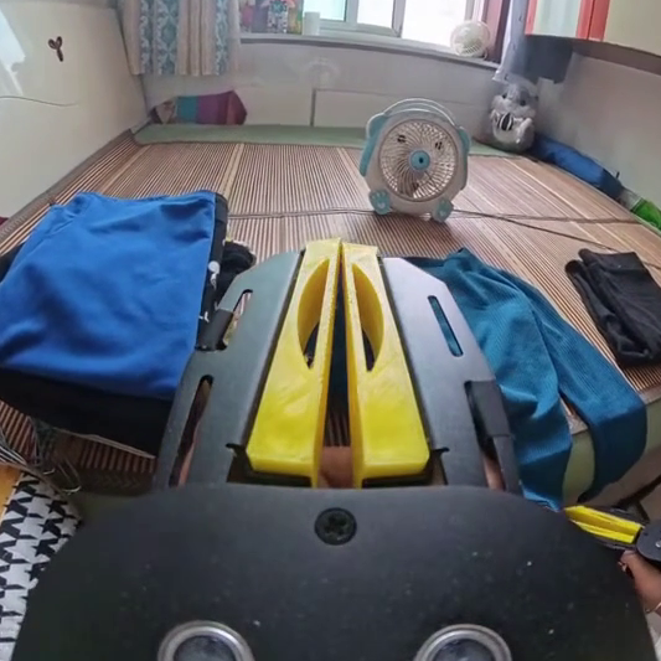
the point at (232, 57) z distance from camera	1.309m
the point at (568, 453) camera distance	0.429m
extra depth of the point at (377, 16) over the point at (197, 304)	1.084m
